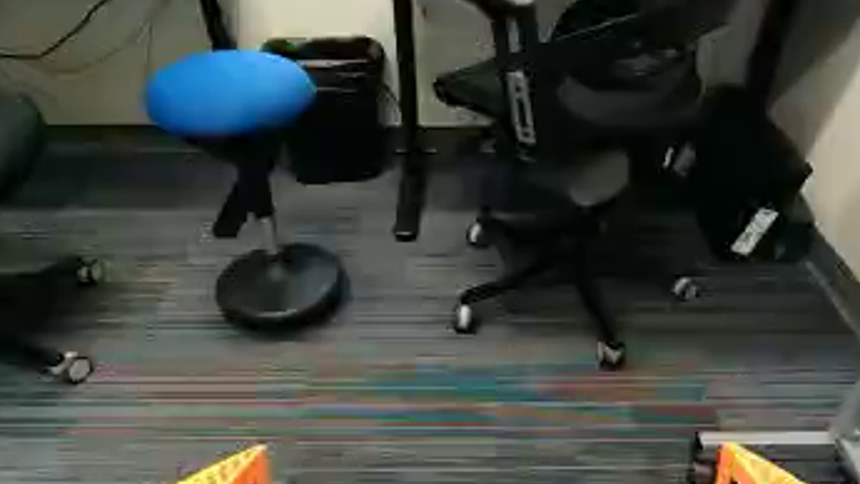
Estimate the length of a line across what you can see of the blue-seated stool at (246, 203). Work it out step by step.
Real size ~ 60.9 cm
Edge pixels: (221, 50), (268, 328)
Size in the image = sqrt((268 - 221)**2 + (328 - 50)**2) = 282 px
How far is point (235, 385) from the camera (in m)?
1.362
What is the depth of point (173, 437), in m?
1.251
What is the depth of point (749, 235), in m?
1.672
